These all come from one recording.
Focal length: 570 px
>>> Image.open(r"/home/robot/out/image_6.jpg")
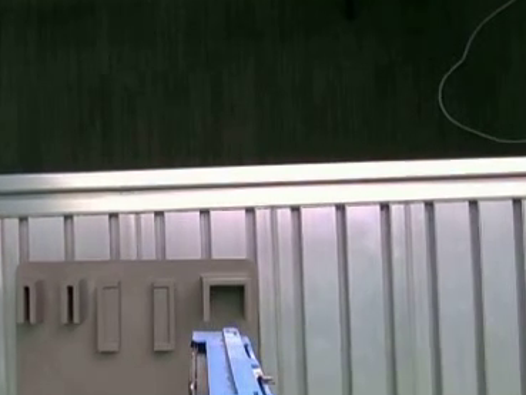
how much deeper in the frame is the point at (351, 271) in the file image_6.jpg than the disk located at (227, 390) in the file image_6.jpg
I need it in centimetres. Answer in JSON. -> {"result_cm": 35.2}
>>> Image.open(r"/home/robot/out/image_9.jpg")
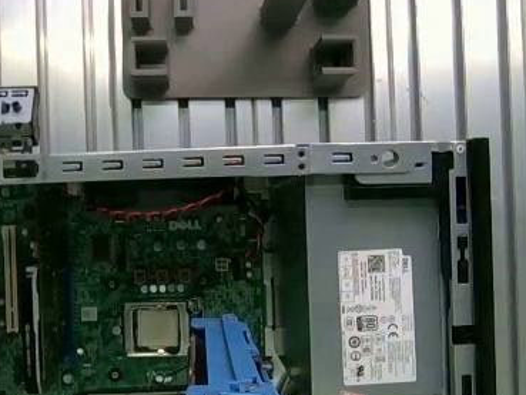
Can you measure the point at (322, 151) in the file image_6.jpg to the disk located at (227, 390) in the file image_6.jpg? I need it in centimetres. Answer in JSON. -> {"result_cm": 120.5}
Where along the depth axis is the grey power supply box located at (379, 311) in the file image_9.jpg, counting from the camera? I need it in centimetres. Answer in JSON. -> {"result_cm": 33.1}
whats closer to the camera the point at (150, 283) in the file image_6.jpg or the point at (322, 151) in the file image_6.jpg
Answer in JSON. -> {"result": "point at (150, 283) in the file image_6.jpg"}
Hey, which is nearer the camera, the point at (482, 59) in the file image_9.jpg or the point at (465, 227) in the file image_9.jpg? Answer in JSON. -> {"result": "point at (465, 227) in the file image_9.jpg"}
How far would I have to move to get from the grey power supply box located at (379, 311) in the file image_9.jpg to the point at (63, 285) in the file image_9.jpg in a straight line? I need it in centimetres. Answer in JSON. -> {"result_cm": 24.0}
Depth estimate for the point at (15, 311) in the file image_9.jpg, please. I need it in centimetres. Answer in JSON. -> {"result_cm": 42.3}
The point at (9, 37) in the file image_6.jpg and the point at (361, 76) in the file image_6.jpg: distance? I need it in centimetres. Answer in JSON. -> {"result_cm": 82.4}
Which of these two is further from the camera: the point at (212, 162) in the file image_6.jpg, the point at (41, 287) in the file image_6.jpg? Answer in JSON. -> {"result": "point at (212, 162) in the file image_6.jpg"}
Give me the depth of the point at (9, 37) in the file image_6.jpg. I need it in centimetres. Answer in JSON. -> {"result_cm": 125.5}
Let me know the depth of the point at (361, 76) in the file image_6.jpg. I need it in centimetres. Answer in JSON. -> {"result_cm": 136.3}
